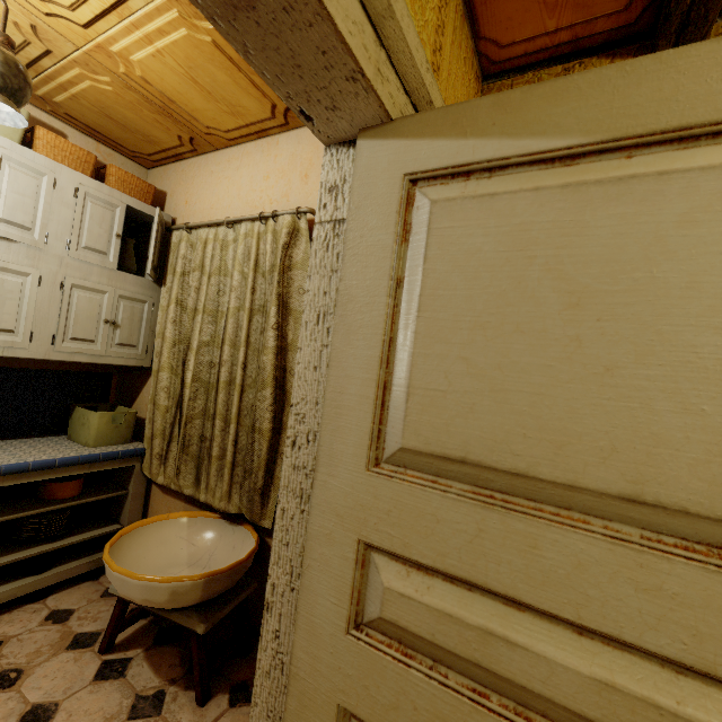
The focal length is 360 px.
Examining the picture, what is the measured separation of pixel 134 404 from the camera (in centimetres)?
274

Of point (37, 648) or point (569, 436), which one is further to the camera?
point (37, 648)

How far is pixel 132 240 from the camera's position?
2555 mm

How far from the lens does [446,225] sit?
782 mm

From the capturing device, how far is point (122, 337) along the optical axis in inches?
95.3

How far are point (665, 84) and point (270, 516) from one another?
6.85ft

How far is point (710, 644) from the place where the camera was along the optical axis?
53 cm

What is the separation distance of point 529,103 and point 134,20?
1.88 m

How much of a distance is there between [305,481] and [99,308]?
214cm

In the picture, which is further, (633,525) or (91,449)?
(91,449)

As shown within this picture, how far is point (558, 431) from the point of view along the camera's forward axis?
0.65 m

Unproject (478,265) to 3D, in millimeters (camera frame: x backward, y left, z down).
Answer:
(-741, -242, -196)

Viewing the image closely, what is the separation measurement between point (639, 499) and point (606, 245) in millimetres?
432

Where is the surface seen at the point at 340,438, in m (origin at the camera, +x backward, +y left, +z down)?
(-0.86, 0.05, 0.18)

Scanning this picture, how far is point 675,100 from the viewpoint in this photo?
2.00 feet

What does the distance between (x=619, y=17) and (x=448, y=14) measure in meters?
0.68

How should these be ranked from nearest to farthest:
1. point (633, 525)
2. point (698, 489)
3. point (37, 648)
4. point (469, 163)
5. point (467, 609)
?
point (698, 489) < point (633, 525) < point (467, 609) < point (469, 163) < point (37, 648)

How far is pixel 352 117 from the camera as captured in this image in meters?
0.88

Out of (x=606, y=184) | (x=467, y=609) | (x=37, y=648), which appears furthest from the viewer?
(x=37, y=648)

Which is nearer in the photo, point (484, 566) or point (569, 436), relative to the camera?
point (569, 436)

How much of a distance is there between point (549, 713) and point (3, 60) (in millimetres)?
2356

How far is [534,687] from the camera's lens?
632mm

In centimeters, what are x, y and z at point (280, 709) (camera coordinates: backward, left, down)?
(-91, 20, 88)
